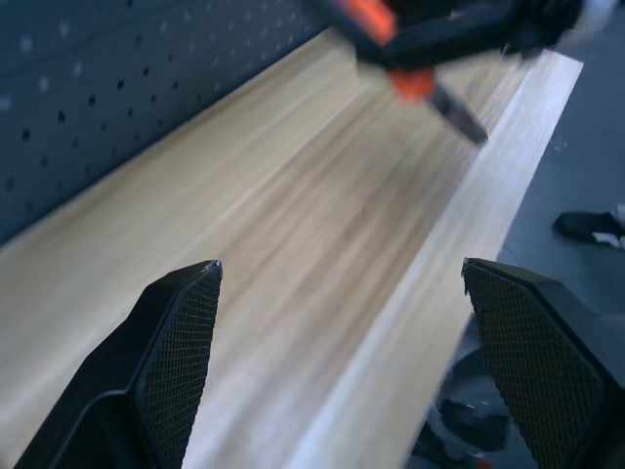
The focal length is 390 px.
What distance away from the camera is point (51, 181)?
0.27 m

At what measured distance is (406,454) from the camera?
0.21 m

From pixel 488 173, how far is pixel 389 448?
10.17 inches

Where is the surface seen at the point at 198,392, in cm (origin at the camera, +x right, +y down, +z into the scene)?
(-2.5, 3.4, 8.3)

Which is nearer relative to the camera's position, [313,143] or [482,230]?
[482,230]

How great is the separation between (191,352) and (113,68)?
25.7cm

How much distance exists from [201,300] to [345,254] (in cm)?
20.4

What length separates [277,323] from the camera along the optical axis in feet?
0.81

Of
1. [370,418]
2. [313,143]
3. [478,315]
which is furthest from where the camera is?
[313,143]

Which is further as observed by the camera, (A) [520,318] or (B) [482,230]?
(B) [482,230]

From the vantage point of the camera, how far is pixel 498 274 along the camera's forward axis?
88 millimetres

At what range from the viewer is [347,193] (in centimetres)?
32.1

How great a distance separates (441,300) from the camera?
273 millimetres

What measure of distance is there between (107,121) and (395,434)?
28.8 centimetres

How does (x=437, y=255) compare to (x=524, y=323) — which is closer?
(x=524, y=323)

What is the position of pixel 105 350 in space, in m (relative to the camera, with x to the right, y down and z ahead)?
(-0.034, 0.019, 0.064)

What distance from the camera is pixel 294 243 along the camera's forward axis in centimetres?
28.7

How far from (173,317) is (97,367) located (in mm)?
15

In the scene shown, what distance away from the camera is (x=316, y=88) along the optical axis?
405mm

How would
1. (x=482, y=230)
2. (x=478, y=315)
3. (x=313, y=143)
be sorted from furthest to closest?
1. (x=313, y=143)
2. (x=482, y=230)
3. (x=478, y=315)

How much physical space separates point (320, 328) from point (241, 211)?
0.361 ft

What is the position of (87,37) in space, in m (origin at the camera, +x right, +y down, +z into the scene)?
(-0.140, -0.124, 0.237)

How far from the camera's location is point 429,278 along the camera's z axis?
0.28 metres
